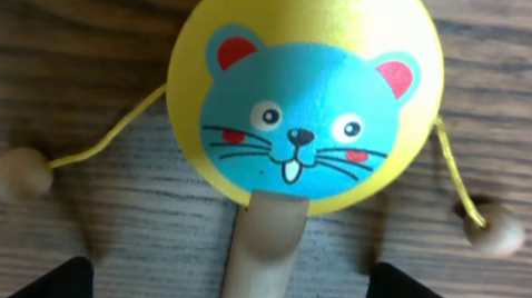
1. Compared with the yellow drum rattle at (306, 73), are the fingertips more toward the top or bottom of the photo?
bottom
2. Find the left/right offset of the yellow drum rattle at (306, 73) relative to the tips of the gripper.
14 mm right
